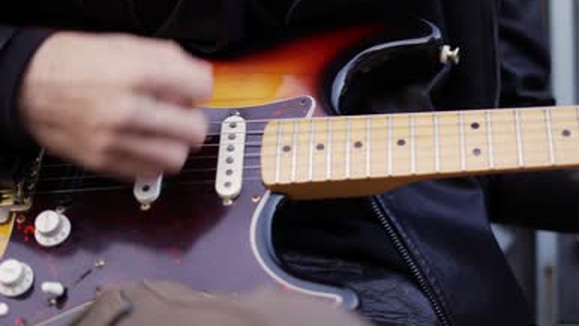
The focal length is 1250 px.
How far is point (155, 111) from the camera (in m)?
1.05
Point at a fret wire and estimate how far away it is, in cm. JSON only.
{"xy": [389, 144], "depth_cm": 111.9}
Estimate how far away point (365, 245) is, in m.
1.19
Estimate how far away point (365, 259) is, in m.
1.20
